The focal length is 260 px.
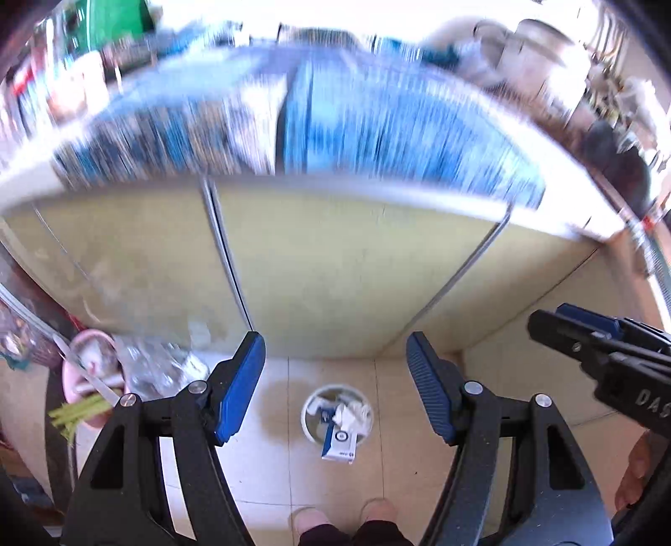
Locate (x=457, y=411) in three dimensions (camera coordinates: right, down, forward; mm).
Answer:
(38, 44, 67)

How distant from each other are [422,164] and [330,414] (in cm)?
60.2

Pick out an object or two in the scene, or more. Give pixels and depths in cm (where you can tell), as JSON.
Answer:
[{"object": "small round white trash bin", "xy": [337, 414], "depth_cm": 57.0}, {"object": "bin rise yellow-green cabinet doors", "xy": [335, 269], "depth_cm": 35.2}, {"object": "pale tiled floor", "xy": [272, 475], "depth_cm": 59.4}, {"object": "blue-and-white carton", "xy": [338, 441], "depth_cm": 51.5}, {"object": "pink bowl", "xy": [90, 370]}, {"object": "clear plastic bag", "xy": [159, 368]}]

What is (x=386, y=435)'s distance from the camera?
71.4 centimetres

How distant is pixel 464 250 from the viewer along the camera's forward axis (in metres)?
0.33

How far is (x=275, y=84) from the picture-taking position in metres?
0.17

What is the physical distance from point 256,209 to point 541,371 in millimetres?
716

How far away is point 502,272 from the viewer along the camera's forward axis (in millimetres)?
380

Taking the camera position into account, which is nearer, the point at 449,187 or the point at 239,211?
the point at 449,187

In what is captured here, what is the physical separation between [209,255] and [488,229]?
0.36 m

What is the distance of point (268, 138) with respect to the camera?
161mm

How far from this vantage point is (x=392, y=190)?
0.752ft

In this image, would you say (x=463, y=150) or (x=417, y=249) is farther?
(x=417, y=249)

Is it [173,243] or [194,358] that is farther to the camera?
[194,358]

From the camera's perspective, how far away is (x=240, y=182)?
0.22 m

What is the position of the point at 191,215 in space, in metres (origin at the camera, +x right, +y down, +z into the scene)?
(-0.159, -0.061, 0.249)

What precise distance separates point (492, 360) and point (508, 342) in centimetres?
9.5

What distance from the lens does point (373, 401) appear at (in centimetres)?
77.9
